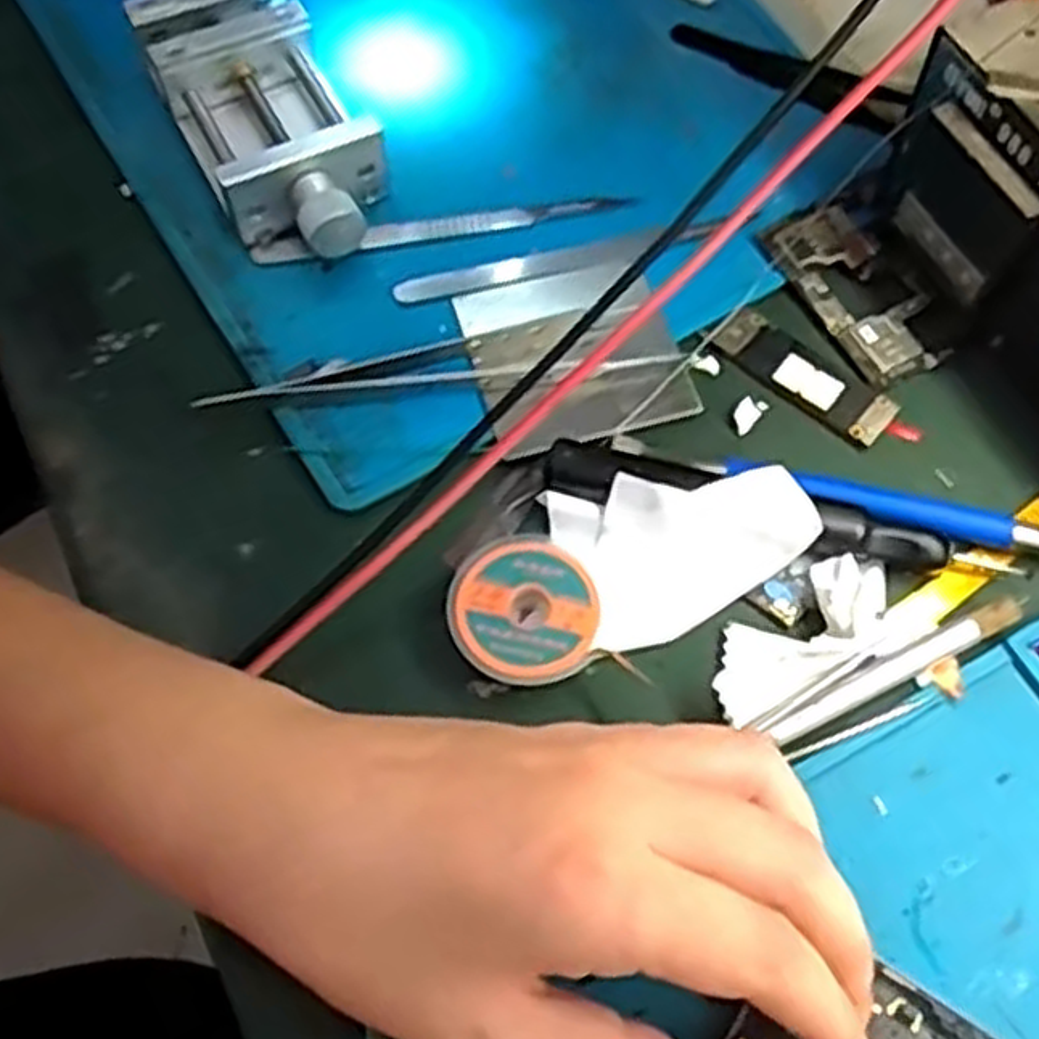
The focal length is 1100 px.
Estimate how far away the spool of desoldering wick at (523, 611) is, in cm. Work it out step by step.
Edge pixels: (445, 611), (600, 611)
True span ≈ 4.5 cm
Span in the image = 600 − 445 = 155 px
Depth = focal length × true span ÷ span in the image = 1100 × 4.5 ÷ 155 = 31.9 cm
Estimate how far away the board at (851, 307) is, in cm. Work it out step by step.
Edge pixels: (792, 215), (922, 371)
True span ≈ 7.1 cm
Span in the image = √((922 − 792)² + (371 − 215)²) = 203 px
Depth = focal length × true span ÷ span in the image = 1100 × 7.1 ÷ 203 = 38.5 cm
